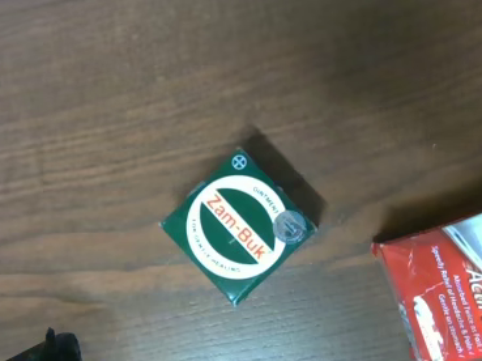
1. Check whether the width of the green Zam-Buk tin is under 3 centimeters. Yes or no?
No
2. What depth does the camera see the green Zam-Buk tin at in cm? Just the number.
23.1
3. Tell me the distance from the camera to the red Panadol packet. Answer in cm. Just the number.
20.9
